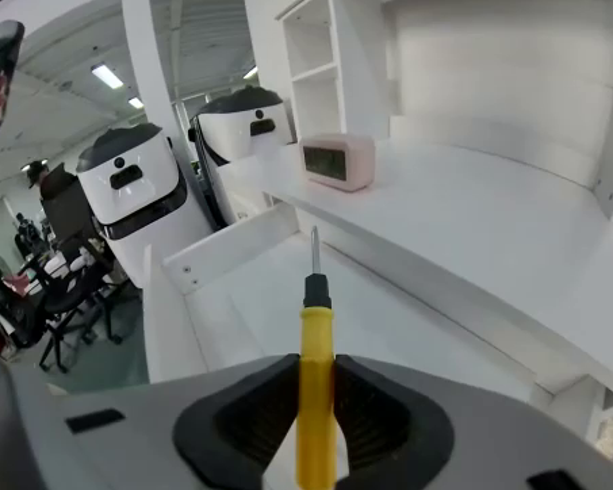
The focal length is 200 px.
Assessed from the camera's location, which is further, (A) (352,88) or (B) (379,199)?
(A) (352,88)

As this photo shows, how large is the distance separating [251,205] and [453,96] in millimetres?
721

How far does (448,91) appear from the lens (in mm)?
484

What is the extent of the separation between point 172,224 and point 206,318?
949mm

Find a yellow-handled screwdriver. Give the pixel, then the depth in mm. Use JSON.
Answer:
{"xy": [315, 379], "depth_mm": 96}

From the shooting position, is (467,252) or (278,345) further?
(278,345)

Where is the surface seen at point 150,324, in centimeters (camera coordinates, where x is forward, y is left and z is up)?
(17.5, 16.3, -7.9)

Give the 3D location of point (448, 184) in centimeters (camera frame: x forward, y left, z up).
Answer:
(28.0, -22.8, 10.1)

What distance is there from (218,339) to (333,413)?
0.233 metres

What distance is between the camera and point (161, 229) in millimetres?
987

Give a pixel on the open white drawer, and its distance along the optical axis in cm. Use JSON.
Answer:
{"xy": [209, 280], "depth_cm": 37.3}

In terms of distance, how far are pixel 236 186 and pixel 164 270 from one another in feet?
1.142

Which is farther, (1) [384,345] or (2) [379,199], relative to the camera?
(2) [379,199]

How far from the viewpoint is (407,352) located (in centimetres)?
20.2

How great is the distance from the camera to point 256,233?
408mm

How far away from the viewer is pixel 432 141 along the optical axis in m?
0.582

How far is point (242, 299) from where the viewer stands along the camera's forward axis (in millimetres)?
322

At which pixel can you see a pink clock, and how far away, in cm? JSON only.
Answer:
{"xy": [338, 160], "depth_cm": 27.9}

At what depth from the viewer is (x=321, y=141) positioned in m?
0.290

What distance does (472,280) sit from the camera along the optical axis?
0.130m
